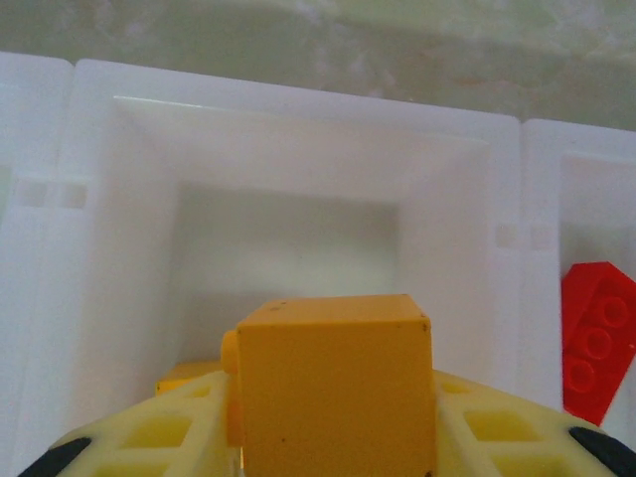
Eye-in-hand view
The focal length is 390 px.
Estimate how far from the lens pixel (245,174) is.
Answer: Around 15.1 cm.
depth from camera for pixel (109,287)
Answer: Around 10.2 cm.
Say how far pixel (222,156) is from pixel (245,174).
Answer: Around 2.1 cm.
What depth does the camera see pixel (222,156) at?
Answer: Around 13.1 cm.
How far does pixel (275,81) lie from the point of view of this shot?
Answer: Around 18.4 cm.
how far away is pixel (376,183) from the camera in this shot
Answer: Around 15.1 cm.
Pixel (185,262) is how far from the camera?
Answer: Around 16.6 cm.
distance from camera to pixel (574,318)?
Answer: Around 16.4 cm.
